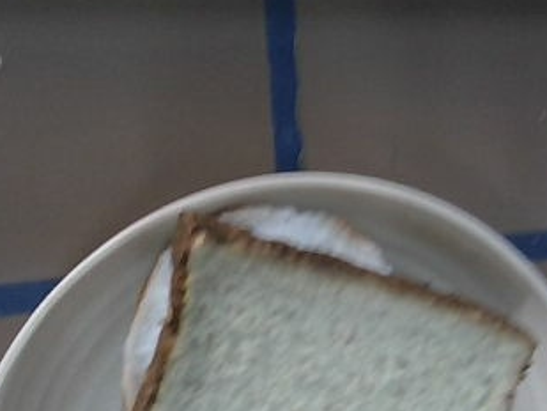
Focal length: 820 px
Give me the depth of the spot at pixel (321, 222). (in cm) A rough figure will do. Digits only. 24
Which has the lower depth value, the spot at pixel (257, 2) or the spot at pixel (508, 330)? spot at pixel (508, 330)
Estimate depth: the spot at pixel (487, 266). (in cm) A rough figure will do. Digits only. 25
